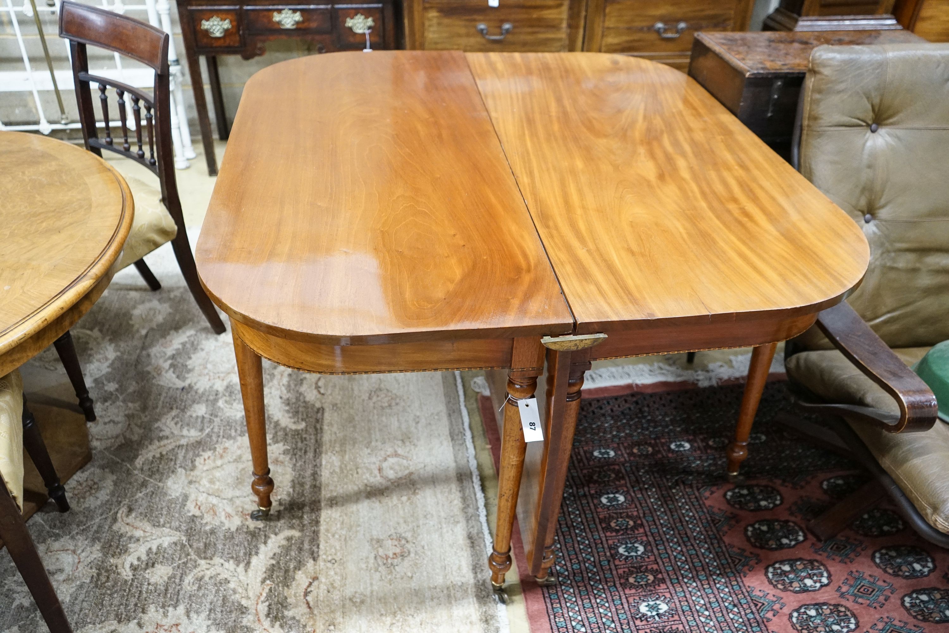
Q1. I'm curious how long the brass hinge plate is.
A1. 0.10 meters

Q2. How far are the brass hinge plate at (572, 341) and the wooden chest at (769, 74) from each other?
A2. 1.03 meters

